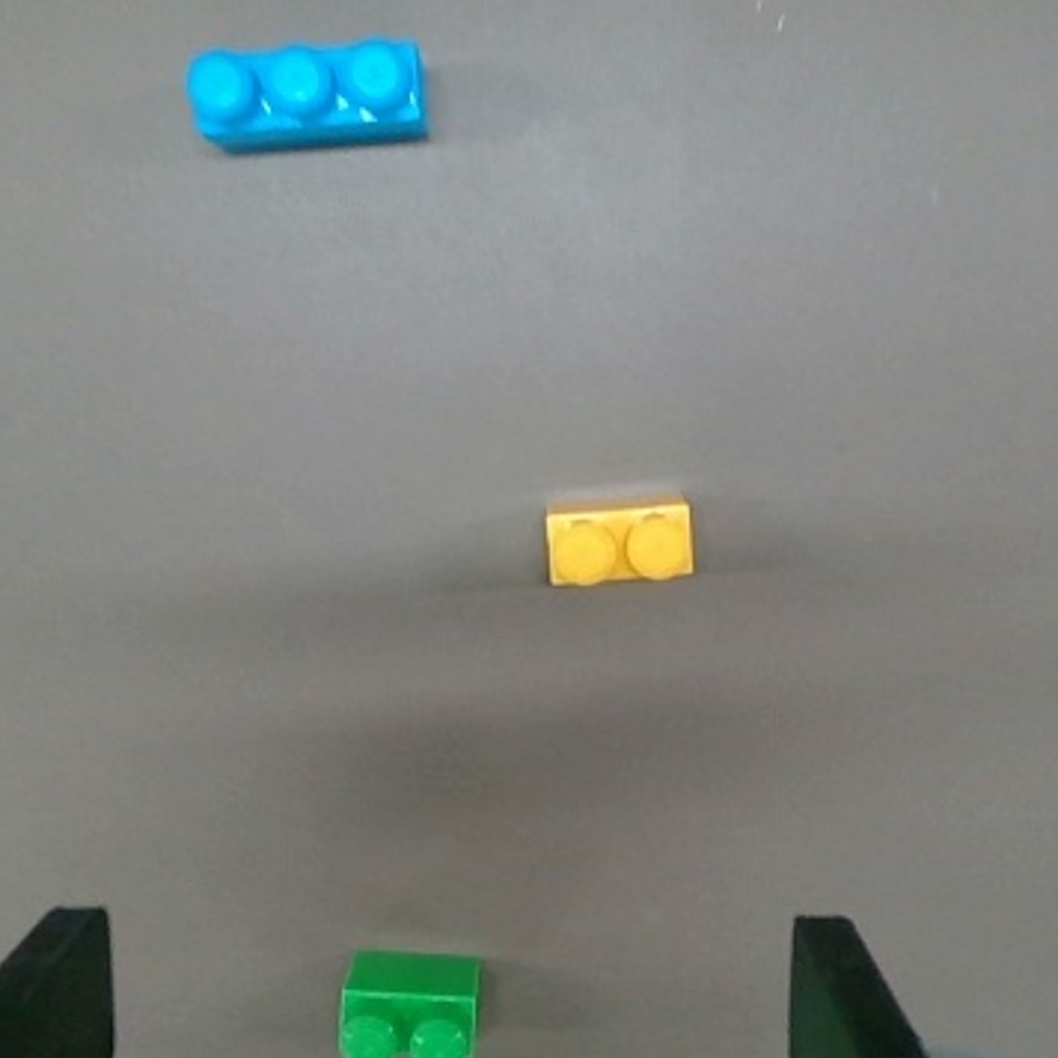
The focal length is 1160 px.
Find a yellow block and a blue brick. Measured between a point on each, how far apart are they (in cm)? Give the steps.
Yellow block: at (643, 536), depth ≈ 49.8 cm
Blue brick: at (304, 96), depth ≈ 46.1 cm
Offset across the image ≈ 22.6 cm
Depth offset = 49.8 - 46.1 = 3.7 cm
Total distance = sqrt(offset across the image^2 + depth offset^2) = sqrt(22.6^2 + 3.7^2) = 22.9 cm
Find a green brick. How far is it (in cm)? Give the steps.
Location: (411, 1003)
Opposite edges: (343, 1009), (477, 1014)
Apparent size = sqrt((477 - 343)^2 + (1014 - 1009)^2) = 134 px
Real size ≈ 6.1 cm
Distance from the camera = focal length * real size / apparent size = 1160 * 6.1 / 134 = 52.8 cm
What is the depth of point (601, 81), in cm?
51.1
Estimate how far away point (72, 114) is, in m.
0.513
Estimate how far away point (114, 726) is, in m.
0.550
